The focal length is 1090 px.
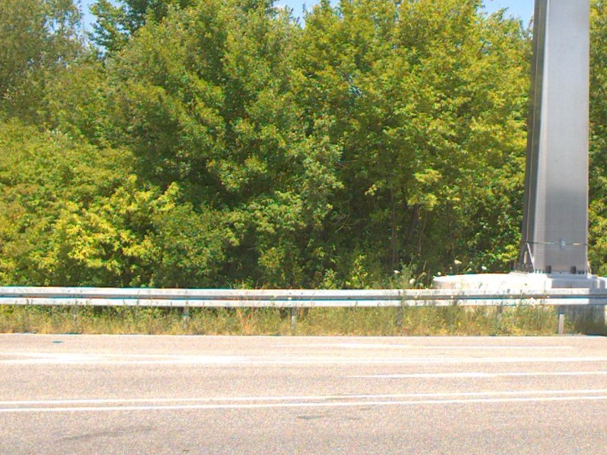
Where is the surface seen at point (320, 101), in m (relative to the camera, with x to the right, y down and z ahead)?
(0.41, -2.82, 25.51)

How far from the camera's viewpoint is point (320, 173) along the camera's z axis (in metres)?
21.1

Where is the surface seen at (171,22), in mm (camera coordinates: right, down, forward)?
(-2786, -4163, 23343)

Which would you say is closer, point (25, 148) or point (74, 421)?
point (74, 421)

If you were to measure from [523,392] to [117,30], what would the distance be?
18.6 meters

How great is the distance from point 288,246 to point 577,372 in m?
9.65

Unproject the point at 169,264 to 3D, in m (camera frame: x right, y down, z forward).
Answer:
(-2.59, 0.68, 21.28)

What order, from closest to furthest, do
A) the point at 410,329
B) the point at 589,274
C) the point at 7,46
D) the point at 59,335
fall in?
the point at 59,335 → the point at 410,329 → the point at 589,274 → the point at 7,46

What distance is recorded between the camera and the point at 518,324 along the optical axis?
20.7 meters

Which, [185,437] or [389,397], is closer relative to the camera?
[185,437]

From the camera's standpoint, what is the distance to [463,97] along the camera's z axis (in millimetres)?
23344

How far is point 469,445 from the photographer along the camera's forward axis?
799 centimetres

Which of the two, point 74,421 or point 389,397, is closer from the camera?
point 74,421

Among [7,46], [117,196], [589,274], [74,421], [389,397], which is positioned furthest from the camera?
[7,46]

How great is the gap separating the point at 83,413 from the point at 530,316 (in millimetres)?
13054

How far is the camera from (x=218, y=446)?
25.9 ft

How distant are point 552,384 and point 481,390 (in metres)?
1.07

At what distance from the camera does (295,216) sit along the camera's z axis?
2164 cm

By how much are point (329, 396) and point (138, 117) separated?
1726 centimetres

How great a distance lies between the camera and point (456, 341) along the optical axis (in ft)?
60.7

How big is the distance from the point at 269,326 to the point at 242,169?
11.3 feet

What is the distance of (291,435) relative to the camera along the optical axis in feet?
27.8

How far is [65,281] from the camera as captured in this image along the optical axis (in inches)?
885
